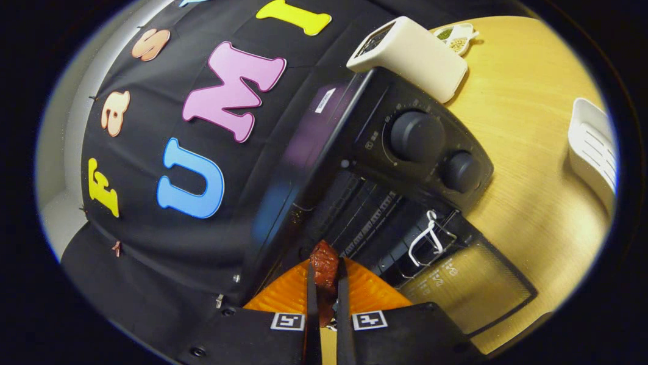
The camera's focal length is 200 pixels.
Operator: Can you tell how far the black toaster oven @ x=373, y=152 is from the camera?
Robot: 0.118 meters
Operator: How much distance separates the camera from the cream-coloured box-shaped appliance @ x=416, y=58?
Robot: 0.209 meters
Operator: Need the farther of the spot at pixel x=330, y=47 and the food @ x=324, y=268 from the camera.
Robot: the spot at pixel x=330, y=47
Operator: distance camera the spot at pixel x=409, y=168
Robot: 0.127 meters
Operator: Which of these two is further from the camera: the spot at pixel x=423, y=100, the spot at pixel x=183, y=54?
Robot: the spot at pixel x=183, y=54
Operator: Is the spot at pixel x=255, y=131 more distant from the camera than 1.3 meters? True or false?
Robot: false
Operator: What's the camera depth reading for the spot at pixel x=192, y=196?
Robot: 0.682 meters
